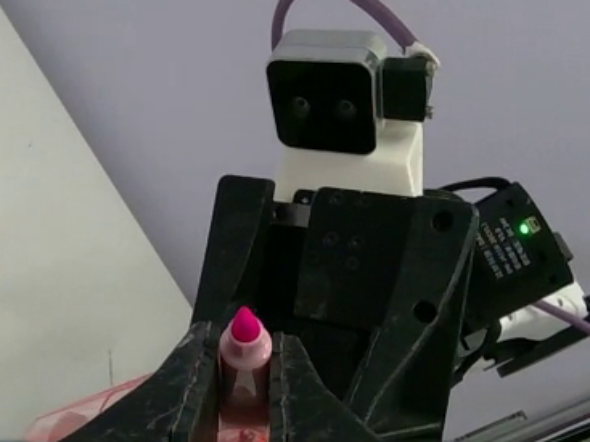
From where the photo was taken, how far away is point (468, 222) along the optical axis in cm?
21.0

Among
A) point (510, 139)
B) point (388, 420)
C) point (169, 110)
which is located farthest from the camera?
point (169, 110)

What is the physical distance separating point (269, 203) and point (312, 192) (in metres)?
0.028

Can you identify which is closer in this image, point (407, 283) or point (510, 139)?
point (407, 283)

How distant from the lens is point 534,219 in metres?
0.291

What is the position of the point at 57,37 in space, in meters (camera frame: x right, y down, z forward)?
(-0.327, -0.251, 0.874)

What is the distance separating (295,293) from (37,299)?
17.00 inches

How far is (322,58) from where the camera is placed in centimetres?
23.1

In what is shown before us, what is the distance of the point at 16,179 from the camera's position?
66.7 centimetres

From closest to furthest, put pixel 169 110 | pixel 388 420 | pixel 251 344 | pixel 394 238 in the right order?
pixel 251 344 < pixel 388 420 < pixel 394 238 < pixel 169 110

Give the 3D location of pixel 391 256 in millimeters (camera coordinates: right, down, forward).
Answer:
(34, 13, 226)

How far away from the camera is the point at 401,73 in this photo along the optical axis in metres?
0.231

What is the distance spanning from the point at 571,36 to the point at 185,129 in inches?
18.94

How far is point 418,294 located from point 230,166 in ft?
2.196

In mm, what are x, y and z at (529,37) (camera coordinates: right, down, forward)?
(267, -208, 747)

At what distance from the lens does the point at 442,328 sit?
8.41 inches

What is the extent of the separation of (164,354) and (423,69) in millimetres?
581

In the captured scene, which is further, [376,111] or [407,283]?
[376,111]

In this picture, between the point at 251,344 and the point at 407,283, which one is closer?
the point at 251,344

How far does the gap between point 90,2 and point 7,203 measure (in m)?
0.357

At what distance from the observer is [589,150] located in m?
0.752

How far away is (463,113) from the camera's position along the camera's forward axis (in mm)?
775

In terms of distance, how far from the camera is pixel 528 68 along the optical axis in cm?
75.2
